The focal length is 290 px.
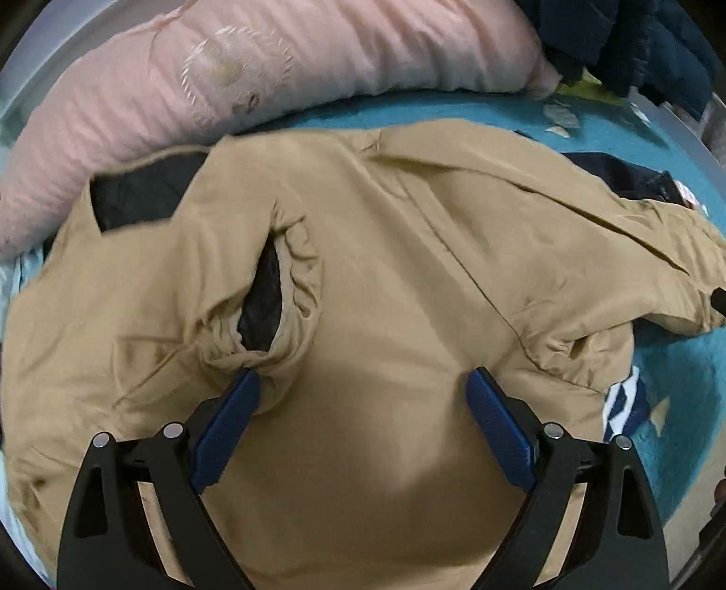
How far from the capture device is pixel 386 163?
6.65 inches

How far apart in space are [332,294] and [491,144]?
0.445ft

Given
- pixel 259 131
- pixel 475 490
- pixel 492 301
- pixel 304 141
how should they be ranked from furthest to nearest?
pixel 259 131
pixel 304 141
pixel 492 301
pixel 475 490

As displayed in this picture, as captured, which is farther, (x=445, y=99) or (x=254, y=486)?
(x=445, y=99)

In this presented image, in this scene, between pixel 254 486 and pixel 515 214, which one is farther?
pixel 515 214

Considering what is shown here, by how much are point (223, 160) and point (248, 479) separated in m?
0.219

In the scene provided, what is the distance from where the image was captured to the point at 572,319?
10.6 centimetres

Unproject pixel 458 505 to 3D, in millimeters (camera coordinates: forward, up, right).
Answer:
(94, -90, 41)

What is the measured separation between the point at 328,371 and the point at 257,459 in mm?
56

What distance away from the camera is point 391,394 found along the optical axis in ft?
0.383

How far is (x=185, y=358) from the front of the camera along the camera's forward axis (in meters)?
0.116

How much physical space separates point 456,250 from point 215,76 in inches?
11.16

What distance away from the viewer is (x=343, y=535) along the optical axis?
0.093 metres

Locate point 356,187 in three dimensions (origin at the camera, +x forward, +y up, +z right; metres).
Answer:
(0.162, 0.063, -0.004)

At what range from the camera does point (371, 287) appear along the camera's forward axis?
0.138m

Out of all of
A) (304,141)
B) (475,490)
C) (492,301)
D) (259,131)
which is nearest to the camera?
(475,490)

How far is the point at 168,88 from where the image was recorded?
187mm

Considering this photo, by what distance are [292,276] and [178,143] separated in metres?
0.254

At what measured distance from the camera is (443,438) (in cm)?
10.7

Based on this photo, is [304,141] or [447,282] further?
[304,141]

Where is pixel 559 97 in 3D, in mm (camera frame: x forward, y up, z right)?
(354, 382, 381)

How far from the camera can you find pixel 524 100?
0.327 meters

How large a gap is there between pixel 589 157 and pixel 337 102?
0.319m
